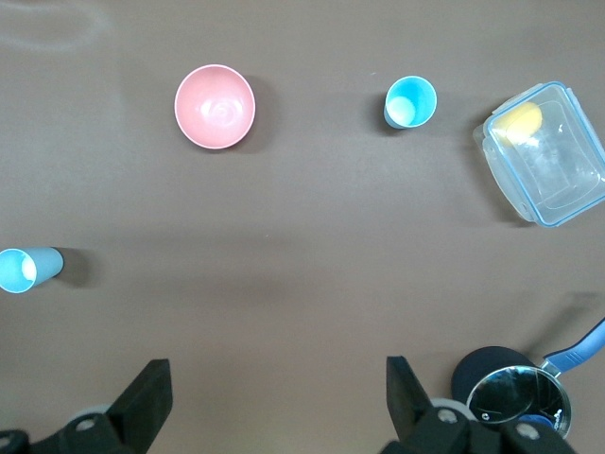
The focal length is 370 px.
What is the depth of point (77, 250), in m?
0.70
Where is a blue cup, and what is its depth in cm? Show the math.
Position in the image: (410, 104)
Opposite edges: (410, 76), (410, 127)
Size in the image = 127 - 76 = 51 px
True size ≈ 8.7 cm
Depth = focal length * true size / size in the image = 370 * 8.7 / 51 = 63.1 cm
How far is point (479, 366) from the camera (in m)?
0.63
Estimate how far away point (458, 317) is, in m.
0.67
